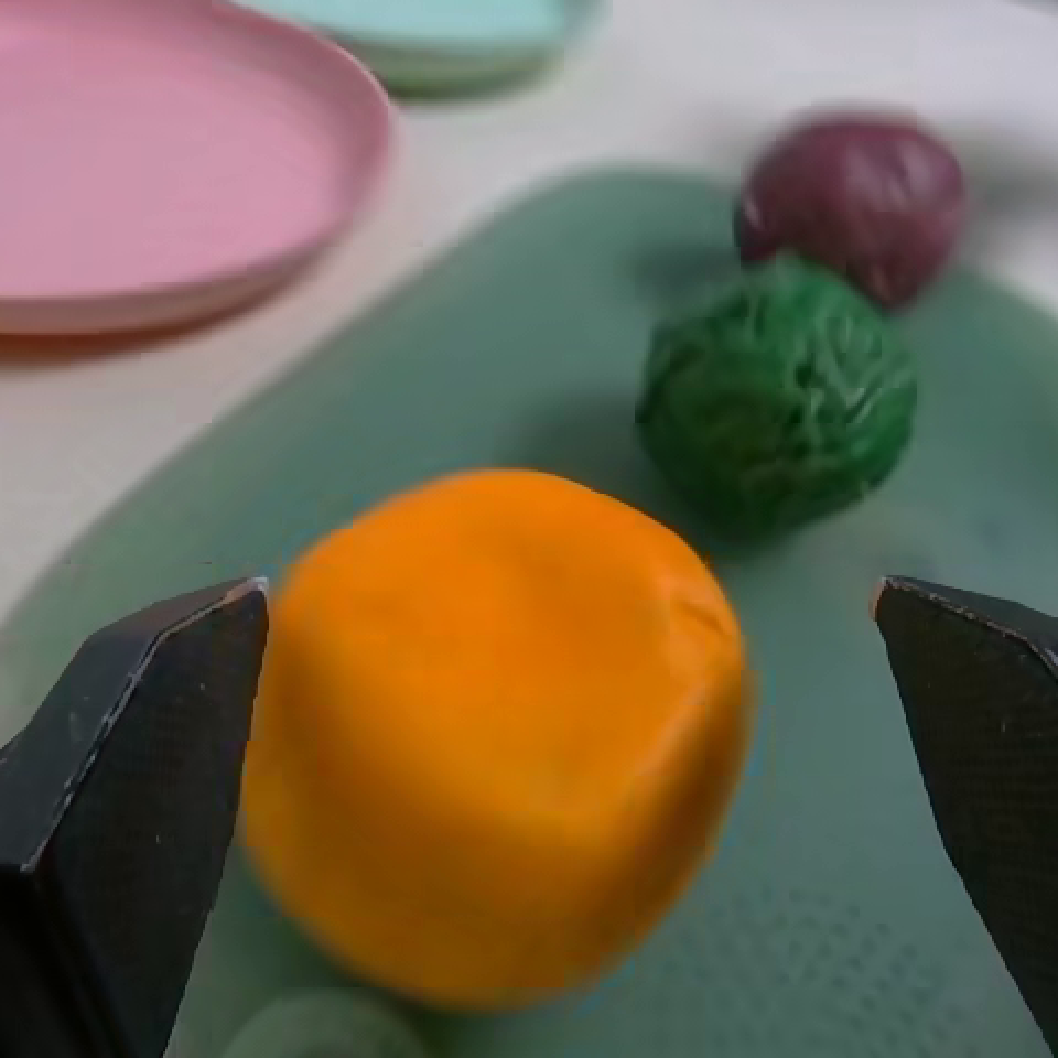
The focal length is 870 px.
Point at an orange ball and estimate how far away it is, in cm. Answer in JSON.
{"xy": [494, 730], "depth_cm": 9.3}
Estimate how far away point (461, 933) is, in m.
0.093
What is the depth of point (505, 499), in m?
0.116
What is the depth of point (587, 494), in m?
0.119
